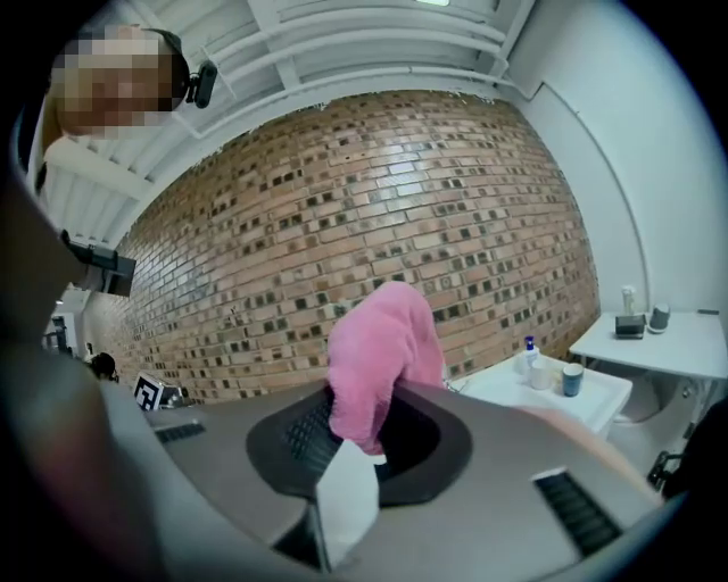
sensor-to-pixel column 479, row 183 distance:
66.5cm
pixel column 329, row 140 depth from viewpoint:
71.0cm
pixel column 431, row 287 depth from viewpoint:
65.0cm
